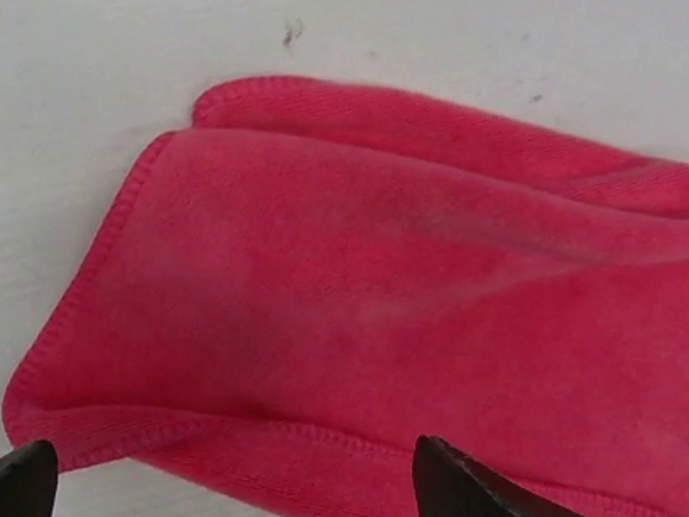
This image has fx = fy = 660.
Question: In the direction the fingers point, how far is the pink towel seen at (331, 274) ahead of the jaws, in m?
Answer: 0.071

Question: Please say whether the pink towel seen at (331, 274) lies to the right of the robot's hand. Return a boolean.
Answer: True

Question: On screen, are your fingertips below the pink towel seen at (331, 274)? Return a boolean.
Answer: True

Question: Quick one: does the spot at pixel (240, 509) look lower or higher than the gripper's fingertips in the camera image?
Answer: Lower

